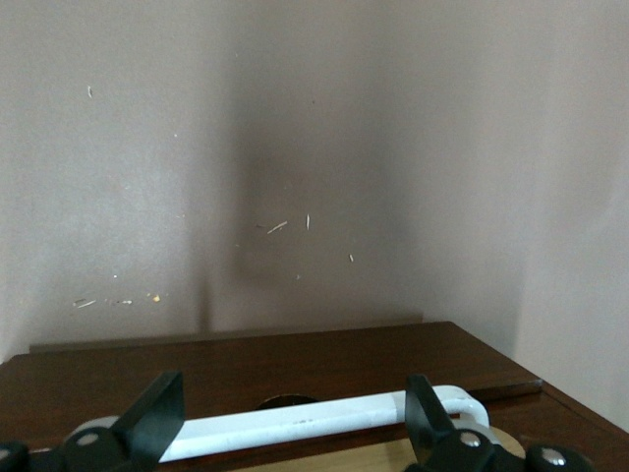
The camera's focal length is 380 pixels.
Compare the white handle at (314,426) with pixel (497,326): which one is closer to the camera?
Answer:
the white handle at (314,426)
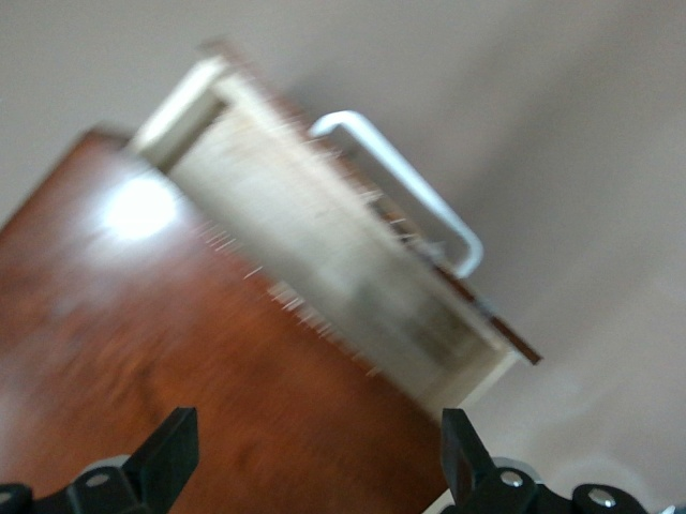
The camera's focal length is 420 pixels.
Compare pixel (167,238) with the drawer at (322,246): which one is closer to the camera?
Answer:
pixel (167,238)
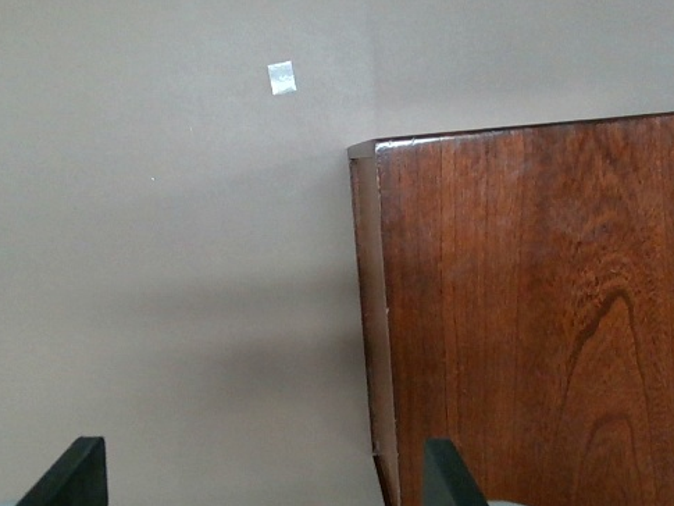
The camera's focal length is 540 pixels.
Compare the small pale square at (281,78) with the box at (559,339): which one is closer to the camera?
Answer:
the box
